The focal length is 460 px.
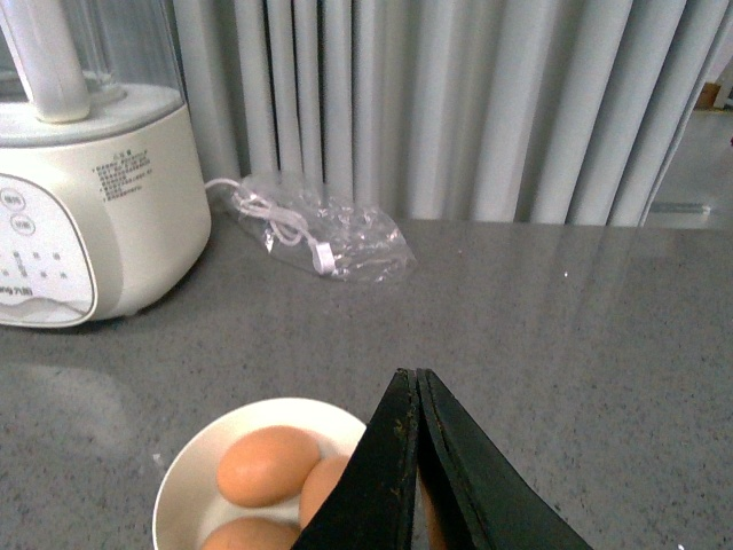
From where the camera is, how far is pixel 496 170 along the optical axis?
0.59m

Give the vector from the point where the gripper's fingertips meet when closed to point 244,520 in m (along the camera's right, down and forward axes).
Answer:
(-0.067, 0.094, 0.120)

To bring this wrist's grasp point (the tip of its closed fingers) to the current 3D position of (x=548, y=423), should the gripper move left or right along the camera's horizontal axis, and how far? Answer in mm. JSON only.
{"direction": "right", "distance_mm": 121}

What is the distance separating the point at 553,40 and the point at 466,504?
22.06 inches

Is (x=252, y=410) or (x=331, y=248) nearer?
(x=252, y=410)

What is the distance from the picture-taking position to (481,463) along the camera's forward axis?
7.0cm

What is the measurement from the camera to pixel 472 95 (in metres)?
0.56

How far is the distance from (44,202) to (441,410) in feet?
1.10

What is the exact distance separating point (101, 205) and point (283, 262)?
0.21 metres

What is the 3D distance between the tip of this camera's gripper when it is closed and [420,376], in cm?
0.6

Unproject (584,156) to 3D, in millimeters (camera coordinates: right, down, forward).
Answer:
(277, -158, 578)

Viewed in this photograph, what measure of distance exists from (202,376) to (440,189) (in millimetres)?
393

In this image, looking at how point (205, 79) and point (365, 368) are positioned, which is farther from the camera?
point (205, 79)

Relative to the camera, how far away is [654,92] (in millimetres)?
522

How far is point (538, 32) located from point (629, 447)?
0.41 meters

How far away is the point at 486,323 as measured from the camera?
423 mm

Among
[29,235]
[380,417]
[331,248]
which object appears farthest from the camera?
[331,248]

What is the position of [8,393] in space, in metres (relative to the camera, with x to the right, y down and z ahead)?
(-0.267, 0.084, 0.337)

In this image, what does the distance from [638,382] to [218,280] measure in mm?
397

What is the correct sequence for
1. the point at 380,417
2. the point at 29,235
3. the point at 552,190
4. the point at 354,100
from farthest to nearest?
the point at 552,190, the point at 354,100, the point at 29,235, the point at 380,417

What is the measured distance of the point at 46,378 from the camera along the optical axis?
35.1cm

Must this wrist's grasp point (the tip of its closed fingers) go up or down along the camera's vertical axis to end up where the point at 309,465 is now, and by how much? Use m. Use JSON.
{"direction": "down", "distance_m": 0.081}

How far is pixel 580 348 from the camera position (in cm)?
39.5

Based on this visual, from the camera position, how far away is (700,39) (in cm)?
47.9

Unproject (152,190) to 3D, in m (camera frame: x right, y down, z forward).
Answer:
(-0.175, -0.073, 0.370)

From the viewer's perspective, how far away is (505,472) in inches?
2.68

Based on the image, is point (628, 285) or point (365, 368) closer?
point (365, 368)
